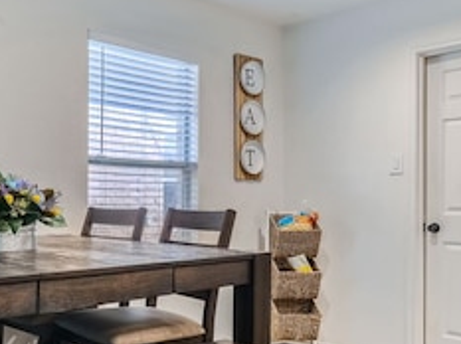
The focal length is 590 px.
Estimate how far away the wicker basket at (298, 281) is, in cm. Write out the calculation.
Edge pixels: (271, 281), (321, 281)
Real size ~ 31.0 cm
Size in the image = 321 - 271 = 50 px
Depth = focal length * real size / size in the image = 590 * 31.0 / 50 = 365.8 cm
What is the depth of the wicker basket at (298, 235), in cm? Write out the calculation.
Edge pixels: (268, 234), (322, 234)
Real size ~ 34.4 cm
Size in the image = 322 - 268 = 54 px
Depth = focal length * real size / size in the image = 590 * 34.4 / 54 = 375.9 cm
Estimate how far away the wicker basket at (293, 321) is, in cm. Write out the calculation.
Edge pixels: (271, 321), (321, 321)
Real size ~ 31.2 cm
Size in the image = 321 - 271 = 50 px
Depth = focal length * real size / size in the image = 590 * 31.2 / 50 = 368.2 cm
